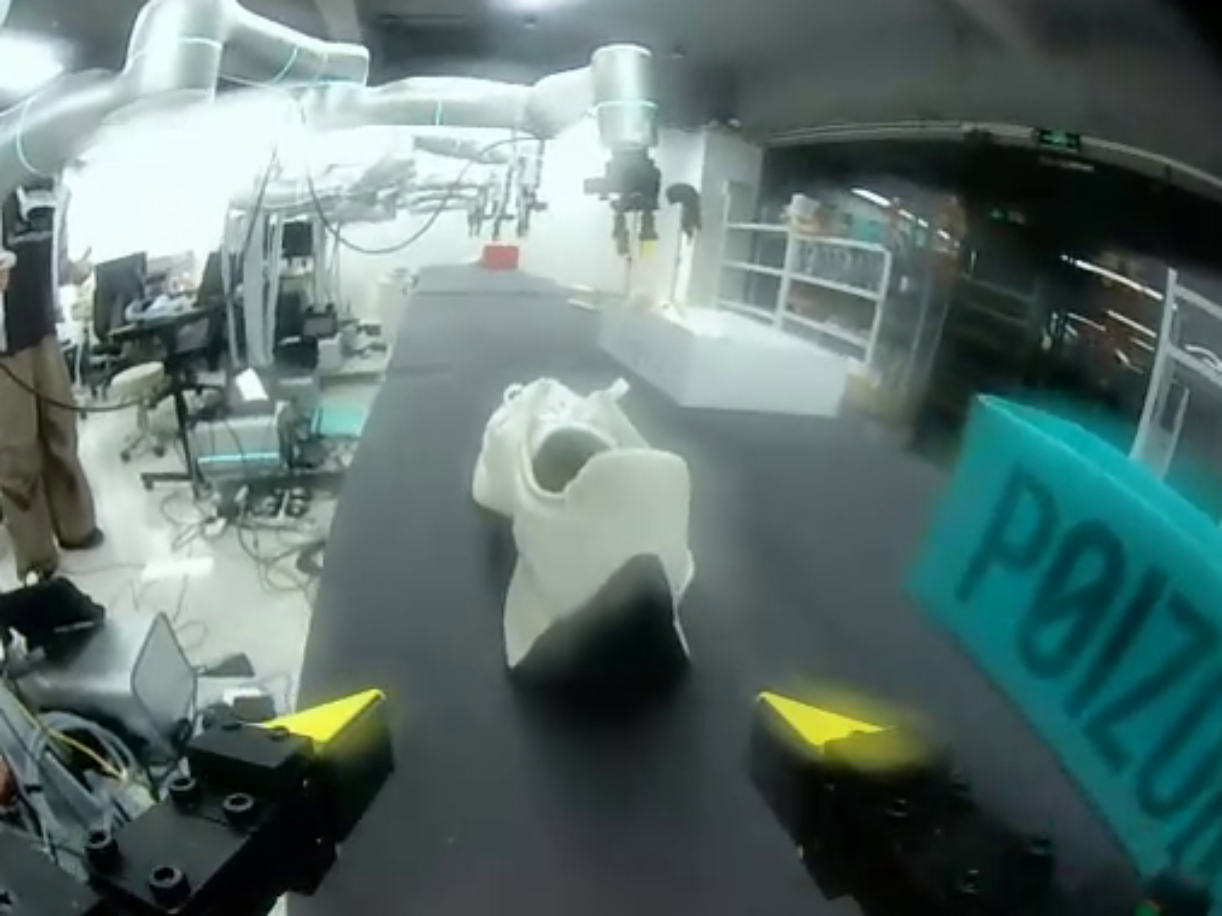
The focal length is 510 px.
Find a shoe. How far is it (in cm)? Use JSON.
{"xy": [596, 505], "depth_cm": 20.2}
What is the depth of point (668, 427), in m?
0.575
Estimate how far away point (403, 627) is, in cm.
26.1
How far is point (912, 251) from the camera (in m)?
2.627
